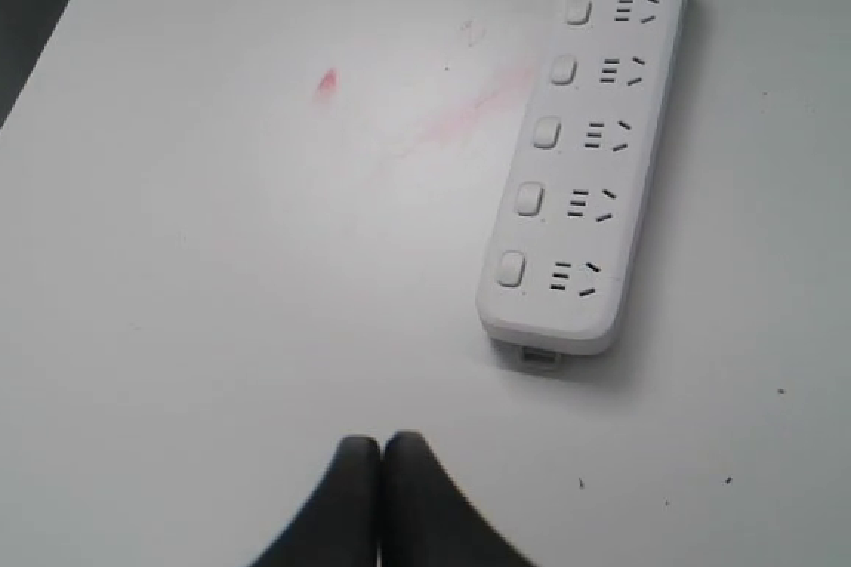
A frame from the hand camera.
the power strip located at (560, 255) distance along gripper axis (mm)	260
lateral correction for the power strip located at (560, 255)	right
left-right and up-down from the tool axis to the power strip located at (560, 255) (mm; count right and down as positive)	[93, 27]
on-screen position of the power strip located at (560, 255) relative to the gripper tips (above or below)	above
